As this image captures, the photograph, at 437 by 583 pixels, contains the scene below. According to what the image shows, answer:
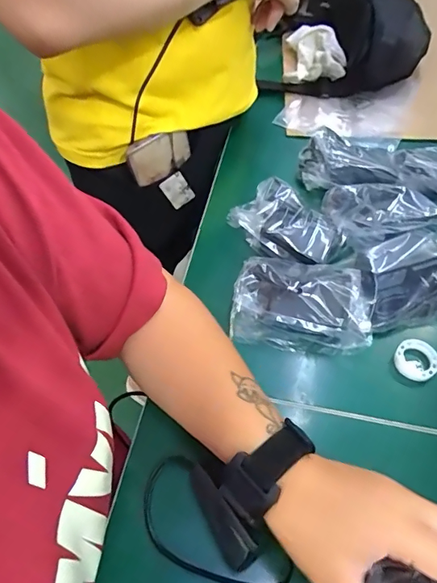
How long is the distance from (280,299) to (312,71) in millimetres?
375

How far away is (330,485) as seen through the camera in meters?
0.260

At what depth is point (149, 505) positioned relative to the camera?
13.02 inches

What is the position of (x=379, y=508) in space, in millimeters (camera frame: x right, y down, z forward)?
(89, 119, 247)

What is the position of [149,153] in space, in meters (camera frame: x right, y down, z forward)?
(-0.076, -0.153, 0.496)

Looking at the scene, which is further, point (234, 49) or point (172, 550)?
point (234, 49)

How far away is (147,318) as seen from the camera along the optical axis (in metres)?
0.333

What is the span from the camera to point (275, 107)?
24.12 inches

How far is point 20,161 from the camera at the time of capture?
24.9 centimetres

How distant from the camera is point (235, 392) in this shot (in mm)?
304

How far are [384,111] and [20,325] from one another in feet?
1.825

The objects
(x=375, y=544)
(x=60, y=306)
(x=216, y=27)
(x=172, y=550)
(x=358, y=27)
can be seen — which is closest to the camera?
(x=375, y=544)

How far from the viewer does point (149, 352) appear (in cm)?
34.5

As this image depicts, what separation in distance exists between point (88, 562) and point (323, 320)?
24.7cm

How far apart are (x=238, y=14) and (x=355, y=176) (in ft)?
0.688

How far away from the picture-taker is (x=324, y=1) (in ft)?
2.220

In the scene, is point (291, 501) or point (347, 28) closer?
point (291, 501)

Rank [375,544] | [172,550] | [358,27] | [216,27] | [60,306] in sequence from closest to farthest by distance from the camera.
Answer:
[375,544] → [60,306] → [172,550] → [216,27] → [358,27]

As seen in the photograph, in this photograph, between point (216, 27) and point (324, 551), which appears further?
point (216, 27)

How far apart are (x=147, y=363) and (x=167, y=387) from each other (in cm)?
2.6

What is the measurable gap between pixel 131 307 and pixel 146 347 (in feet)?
0.124

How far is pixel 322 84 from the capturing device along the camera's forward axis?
627mm

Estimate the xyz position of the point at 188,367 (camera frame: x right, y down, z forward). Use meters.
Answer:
(-0.022, 0.056, 0.327)
